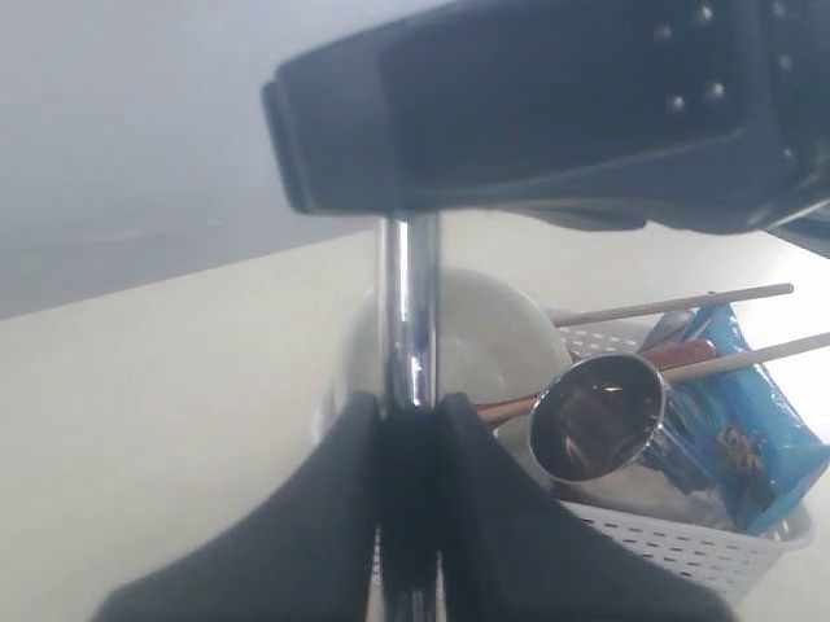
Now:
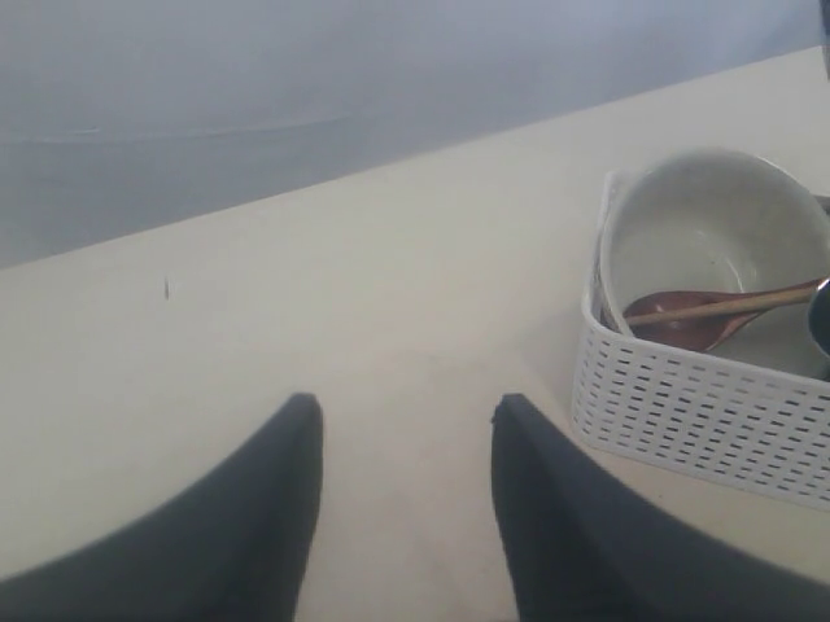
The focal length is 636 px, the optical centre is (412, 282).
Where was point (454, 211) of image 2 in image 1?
[243, 323]
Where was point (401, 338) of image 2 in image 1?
[154, 466]
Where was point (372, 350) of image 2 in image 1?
[118, 482]
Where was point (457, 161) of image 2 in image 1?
[256, 271]
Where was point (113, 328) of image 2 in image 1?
out of view
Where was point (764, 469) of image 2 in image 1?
hidden
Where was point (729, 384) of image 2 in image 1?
hidden
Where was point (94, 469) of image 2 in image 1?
out of view
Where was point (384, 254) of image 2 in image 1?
[156, 371]
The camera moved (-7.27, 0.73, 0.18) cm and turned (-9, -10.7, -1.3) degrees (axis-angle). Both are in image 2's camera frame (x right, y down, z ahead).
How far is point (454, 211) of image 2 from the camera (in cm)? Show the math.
Match in image 1: (243, 323)
Lens distortion: small
Without the rotation = (243, 323) rotated by (9, 10.7, 1.3) degrees = (366, 220)
Shift in x = 366 - 454 = -88 px
Pixels from centre = 366 - 412 = -46 px
Depth = (focal length · move right - pixels from centre · move ahead) / shift = (636 · (-7.27) - (-46) · 0.18) / (-88) = (-4623.72 - (-8.28)) / (-88) = -4615.44 / (-88) = 52.4 cm
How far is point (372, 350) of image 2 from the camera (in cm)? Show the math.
Match in image 1: (118, 482)
Lens distortion: small
Without the rotation = (118, 482) rotated by (9, 10.7, 1.3) degrees = (257, 363)
Shift in x = 257 - 372 = -115 px
Pixels from centre = 257 - 412 = -155 px
Depth = (focal length · move right - pixels from centre · move ahead) / shift = (636 · (-7.27) - (-155) · 0.18) / (-115) = (-4623.72 - (-27.9)) / (-115) = -4595.82 / (-115) = 40.0 cm
